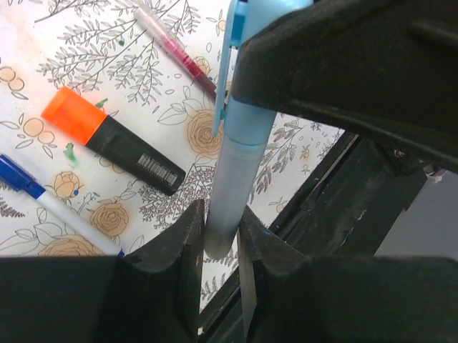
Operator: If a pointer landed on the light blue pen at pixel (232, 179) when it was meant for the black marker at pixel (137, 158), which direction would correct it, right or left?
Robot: left
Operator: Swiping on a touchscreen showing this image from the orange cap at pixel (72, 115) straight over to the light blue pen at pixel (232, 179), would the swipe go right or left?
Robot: right
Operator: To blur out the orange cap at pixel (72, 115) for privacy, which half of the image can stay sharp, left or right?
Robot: right
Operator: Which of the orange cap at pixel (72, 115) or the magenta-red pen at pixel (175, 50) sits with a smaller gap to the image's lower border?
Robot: the orange cap
